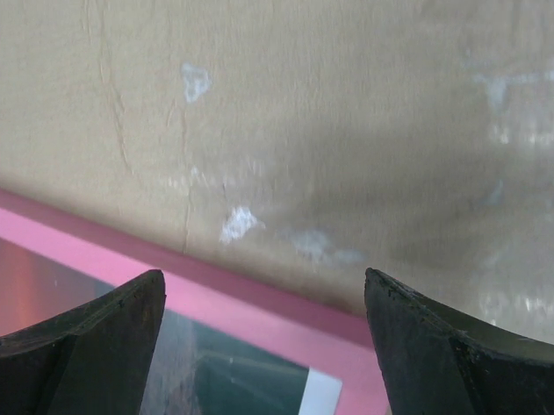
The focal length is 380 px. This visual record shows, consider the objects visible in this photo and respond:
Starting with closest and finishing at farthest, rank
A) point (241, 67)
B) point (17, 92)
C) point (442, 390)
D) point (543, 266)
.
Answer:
point (442, 390) → point (543, 266) → point (241, 67) → point (17, 92)

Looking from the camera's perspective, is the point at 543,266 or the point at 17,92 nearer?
the point at 543,266

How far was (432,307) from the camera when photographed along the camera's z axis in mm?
102

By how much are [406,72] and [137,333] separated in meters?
0.13

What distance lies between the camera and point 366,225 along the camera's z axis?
16.2cm

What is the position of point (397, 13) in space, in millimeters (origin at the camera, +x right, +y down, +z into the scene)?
(43, -70, 139)

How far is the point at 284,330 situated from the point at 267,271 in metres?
0.03

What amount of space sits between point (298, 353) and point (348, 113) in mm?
105

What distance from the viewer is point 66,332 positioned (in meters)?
0.08

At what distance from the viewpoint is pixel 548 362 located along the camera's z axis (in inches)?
2.11

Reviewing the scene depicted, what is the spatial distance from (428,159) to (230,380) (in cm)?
15.1

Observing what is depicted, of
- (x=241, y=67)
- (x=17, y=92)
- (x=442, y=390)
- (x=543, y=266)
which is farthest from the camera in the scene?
(x=17, y=92)

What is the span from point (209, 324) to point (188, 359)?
45mm

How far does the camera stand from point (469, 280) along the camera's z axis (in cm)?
15.2

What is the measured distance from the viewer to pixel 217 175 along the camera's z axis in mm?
183

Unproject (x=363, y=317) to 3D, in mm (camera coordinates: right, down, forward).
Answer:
(39, 50, 173)

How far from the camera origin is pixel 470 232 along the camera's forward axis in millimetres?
148

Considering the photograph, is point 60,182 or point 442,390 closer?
point 442,390

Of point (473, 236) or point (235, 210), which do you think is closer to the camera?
point (473, 236)

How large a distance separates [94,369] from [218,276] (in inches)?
4.12

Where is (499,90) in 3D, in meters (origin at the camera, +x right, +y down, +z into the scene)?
(0.077, -0.040, 0.133)

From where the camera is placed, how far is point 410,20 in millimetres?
138

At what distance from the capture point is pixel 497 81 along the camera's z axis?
0.435 feet
